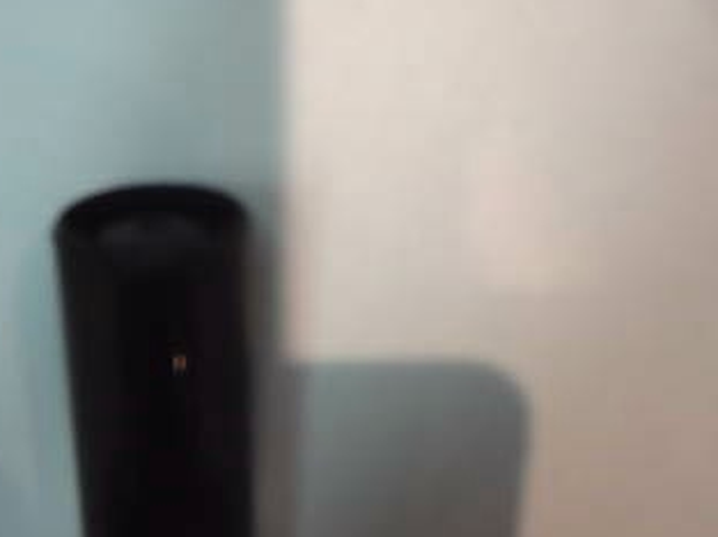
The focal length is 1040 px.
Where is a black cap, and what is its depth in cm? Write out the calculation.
Position in the image: (150, 258)
Opposite edges: (72, 390), (247, 387)
Size in the image = √((247 - 72)² + (390 - 387)²) = 175 px
Real size ≈ 1.3 cm
Distance = focal length × real size / size in the image = 1040 × 1.3 / 175 = 7.7 cm
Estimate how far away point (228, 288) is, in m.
0.077
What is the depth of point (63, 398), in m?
0.091
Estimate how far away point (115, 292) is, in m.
0.074
